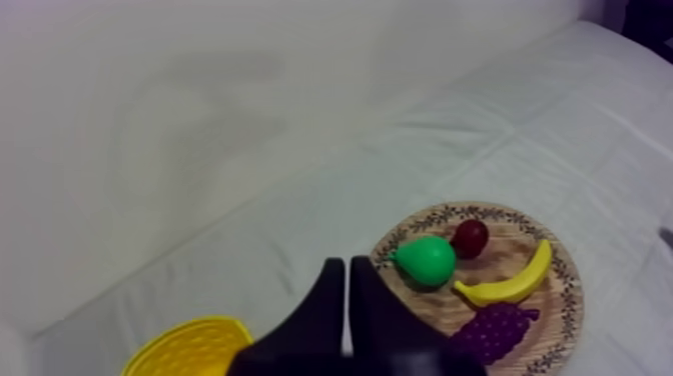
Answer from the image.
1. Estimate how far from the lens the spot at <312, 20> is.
Around 610 millimetres.
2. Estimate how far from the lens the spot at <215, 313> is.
Around 565 millimetres.
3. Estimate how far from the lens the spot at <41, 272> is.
Around 529 millimetres.
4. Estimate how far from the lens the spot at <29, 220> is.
Around 483 millimetres.
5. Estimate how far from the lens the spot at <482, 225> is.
Around 537 millimetres.
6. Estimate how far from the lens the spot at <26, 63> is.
Around 385 millimetres.
